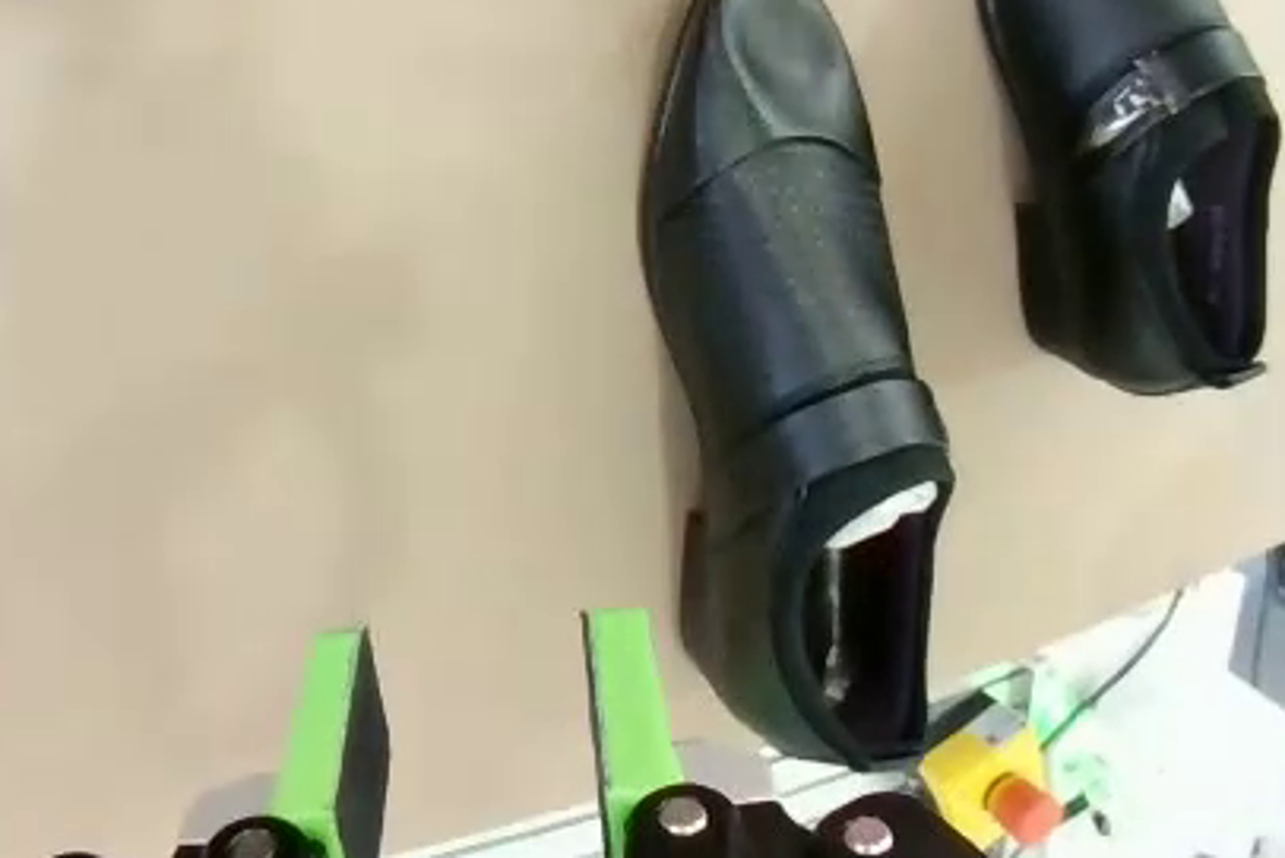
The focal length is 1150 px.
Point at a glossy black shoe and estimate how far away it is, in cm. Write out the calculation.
Position in the image: (767, 242)
Edges: (677, 372), (910, 348)
Size in pixels = sqrt((910 - 677)^2 + (372 - 348)^2) = 234 px
Actual size ≈ 7.6 cm
Distance = focal length * actual size / size in pixels = 1150 * 7.6 / 234 = 37.4 cm
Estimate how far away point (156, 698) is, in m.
0.375
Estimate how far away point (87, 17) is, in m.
0.313
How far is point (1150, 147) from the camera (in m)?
0.356
